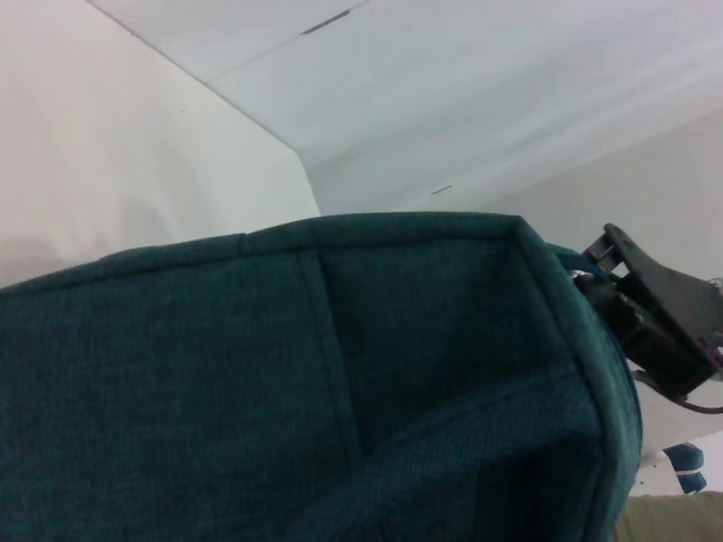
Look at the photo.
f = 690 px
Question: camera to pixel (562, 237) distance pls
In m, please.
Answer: 1.554

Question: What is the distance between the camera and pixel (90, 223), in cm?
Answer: 37.6

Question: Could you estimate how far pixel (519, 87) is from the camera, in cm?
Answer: 89.0

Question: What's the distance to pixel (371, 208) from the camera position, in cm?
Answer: 123.3

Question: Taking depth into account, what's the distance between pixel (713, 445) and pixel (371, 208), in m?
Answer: 1.268

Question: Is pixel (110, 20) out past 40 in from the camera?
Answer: No.

